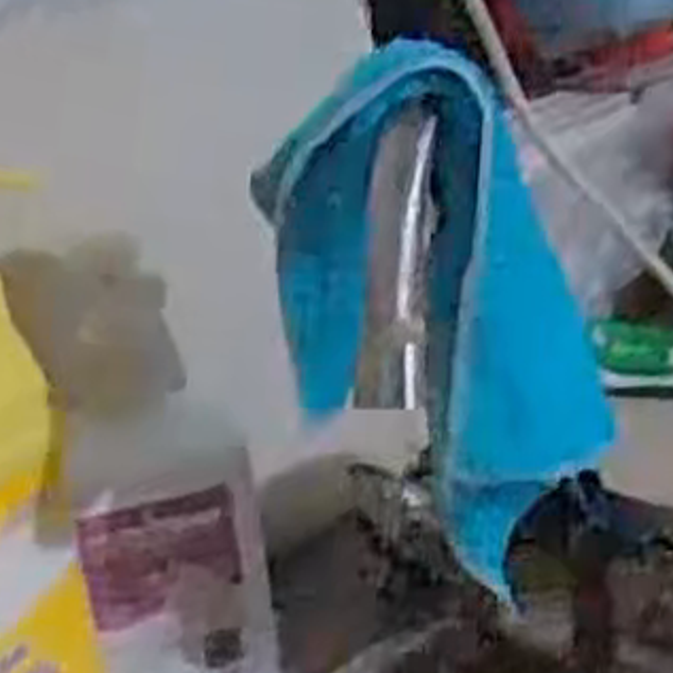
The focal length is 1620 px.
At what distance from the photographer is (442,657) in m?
0.655

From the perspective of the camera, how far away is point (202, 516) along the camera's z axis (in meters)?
0.619

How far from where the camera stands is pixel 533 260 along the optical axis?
0.530 metres

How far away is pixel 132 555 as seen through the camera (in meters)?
0.612

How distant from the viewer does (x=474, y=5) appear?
786 mm

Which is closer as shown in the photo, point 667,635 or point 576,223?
point 667,635

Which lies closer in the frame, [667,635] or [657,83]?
[667,635]

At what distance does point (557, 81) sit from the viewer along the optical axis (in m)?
0.829

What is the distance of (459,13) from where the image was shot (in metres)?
0.787

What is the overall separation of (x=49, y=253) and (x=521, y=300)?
20.6 centimetres

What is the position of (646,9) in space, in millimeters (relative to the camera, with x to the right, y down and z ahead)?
(162, -171, 831)

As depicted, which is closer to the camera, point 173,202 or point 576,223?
point 173,202

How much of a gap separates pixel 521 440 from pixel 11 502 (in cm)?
16.4

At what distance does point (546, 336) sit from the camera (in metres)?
0.535

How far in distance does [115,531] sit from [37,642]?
6.4cm

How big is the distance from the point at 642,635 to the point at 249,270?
0.709 ft

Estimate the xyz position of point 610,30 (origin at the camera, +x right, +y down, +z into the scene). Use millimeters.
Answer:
(142, -158, 825)

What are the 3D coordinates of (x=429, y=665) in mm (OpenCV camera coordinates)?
(38, 131, 654)

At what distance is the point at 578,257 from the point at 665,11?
0.461ft

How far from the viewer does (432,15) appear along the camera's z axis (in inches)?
30.92

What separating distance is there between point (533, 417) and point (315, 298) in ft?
0.268
